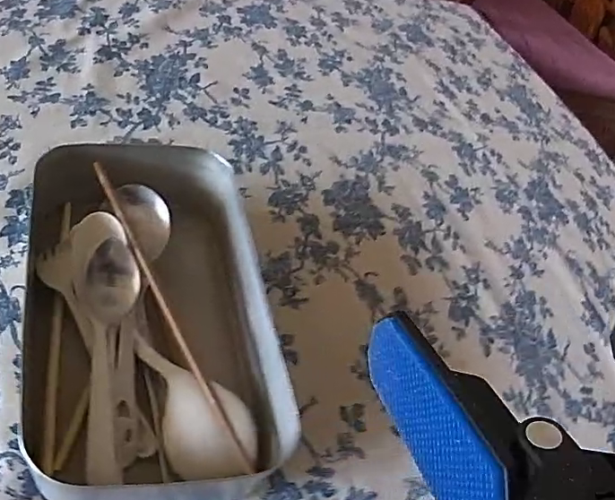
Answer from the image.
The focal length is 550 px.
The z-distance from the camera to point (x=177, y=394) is 10.3 inches.
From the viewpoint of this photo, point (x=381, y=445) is 12.2 inches away.
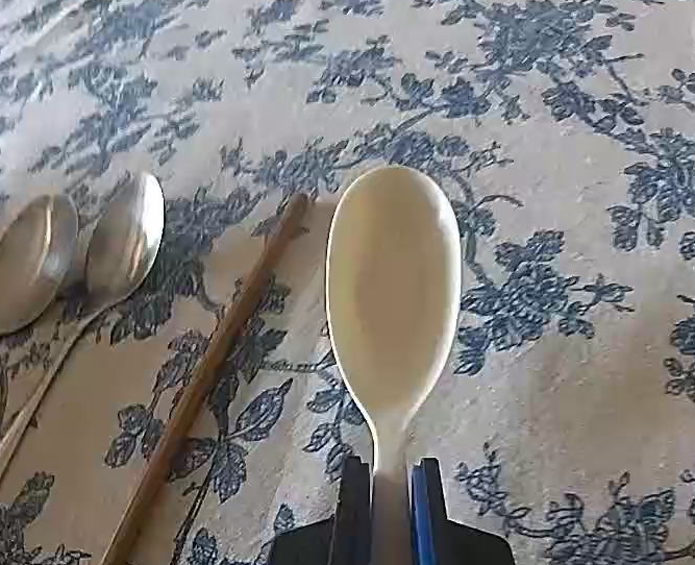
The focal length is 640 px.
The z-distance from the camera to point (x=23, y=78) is 12.3 inches.
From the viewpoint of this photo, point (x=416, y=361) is 5.6 inches away.
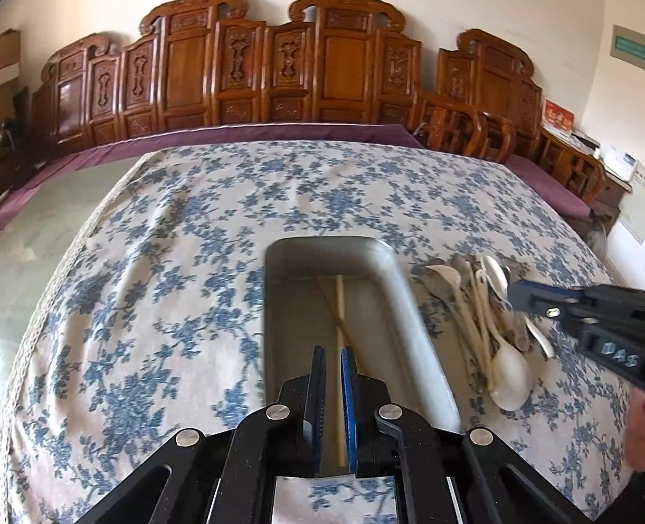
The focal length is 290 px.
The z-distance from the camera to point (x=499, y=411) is 8.0 inches.
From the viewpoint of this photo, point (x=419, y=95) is 43.5 inches away.
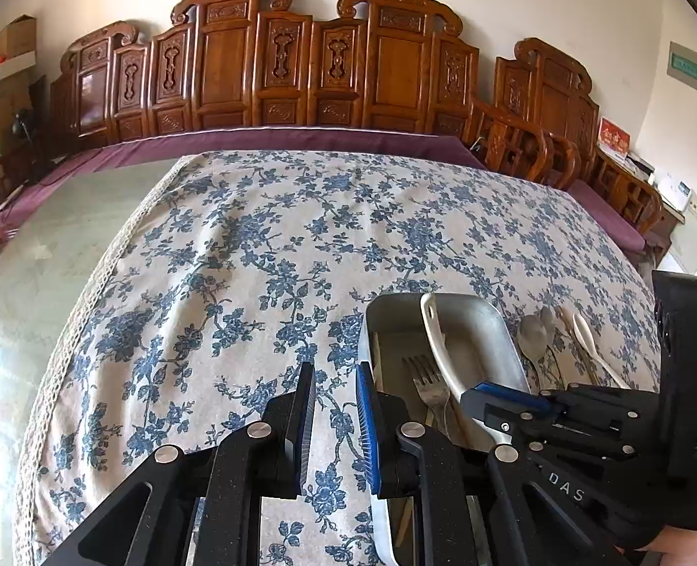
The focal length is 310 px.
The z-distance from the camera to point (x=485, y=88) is 42.7 inches.
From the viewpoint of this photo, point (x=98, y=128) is 37.4 inches away.
